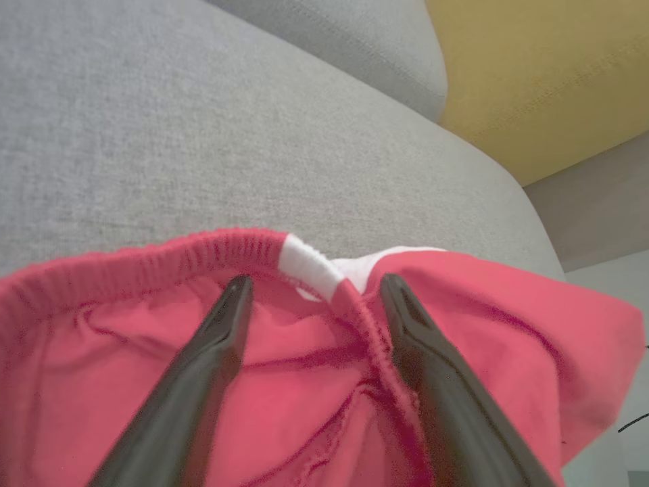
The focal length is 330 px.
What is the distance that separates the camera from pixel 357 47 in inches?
15.66

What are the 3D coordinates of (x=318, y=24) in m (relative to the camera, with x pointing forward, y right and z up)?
(0.355, -0.007, 0.231)

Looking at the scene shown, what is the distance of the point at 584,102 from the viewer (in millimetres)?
502

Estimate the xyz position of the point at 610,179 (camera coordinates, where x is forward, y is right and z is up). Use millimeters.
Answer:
(636, 547, 123)

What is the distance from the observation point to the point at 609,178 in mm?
638

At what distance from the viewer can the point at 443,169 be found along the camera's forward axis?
0.313 m

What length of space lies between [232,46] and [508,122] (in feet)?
1.682

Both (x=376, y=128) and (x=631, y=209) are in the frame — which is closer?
(x=376, y=128)

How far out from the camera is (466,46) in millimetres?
527

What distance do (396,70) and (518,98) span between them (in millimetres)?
205

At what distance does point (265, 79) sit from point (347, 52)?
10.26 inches

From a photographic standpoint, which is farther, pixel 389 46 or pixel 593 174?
pixel 593 174

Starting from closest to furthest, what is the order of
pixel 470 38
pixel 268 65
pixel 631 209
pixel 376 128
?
pixel 268 65
pixel 376 128
pixel 470 38
pixel 631 209

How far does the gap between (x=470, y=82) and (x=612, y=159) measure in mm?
352

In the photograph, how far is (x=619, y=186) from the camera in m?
0.626

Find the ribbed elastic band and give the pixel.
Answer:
(153, 260)

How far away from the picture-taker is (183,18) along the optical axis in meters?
0.158

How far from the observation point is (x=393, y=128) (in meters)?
0.275
